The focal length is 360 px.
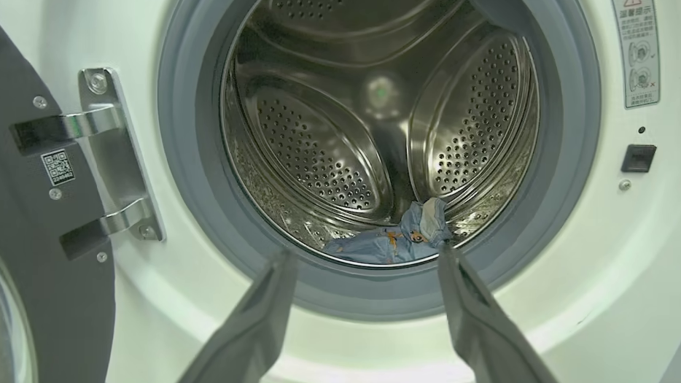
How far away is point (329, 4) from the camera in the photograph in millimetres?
538

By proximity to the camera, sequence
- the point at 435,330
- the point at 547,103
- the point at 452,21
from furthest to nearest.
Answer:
1. the point at 452,21
2. the point at 435,330
3. the point at 547,103

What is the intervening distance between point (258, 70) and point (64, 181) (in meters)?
0.40

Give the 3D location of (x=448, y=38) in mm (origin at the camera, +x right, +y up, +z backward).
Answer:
(164, 232, -525)

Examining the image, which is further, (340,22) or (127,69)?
(340,22)

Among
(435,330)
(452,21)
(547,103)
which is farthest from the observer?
(452,21)

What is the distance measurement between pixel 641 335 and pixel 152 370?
460 millimetres

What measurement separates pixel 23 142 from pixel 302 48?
0.42 metres

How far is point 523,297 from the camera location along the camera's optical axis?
0.30m

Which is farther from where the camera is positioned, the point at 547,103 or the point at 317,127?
the point at 317,127

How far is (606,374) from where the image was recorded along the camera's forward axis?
30.6 centimetres

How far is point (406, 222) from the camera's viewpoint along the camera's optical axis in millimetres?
545

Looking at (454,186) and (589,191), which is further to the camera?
(454,186)

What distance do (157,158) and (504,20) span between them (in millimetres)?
276

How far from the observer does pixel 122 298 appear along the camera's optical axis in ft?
1.04

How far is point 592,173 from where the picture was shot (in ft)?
0.83

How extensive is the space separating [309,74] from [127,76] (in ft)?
1.15

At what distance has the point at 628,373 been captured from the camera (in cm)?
30.4

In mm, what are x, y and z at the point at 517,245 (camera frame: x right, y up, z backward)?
(147, -45, -280)

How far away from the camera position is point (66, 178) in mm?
233

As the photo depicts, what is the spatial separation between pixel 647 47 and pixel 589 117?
0.06 metres

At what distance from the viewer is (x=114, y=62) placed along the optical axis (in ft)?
0.83

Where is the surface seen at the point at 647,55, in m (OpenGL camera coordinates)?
(0.204, 0.092, -0.213)
